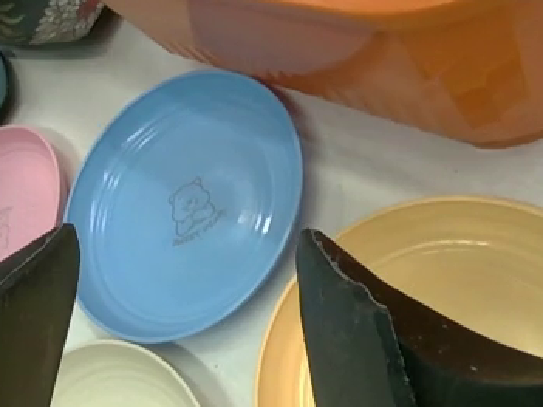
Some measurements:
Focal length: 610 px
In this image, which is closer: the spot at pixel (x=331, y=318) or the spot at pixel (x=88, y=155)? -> spot at pixel (x=331, y=318)
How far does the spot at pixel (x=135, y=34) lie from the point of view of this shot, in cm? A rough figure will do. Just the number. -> 54
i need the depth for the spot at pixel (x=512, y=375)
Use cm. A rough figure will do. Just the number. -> 7
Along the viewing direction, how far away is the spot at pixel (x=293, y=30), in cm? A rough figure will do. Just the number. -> 28
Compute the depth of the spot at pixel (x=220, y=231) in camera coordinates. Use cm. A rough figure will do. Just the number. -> 41
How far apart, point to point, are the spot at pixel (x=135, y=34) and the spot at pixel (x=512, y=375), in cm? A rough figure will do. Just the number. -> 53
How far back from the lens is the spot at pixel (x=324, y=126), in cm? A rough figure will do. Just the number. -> 41
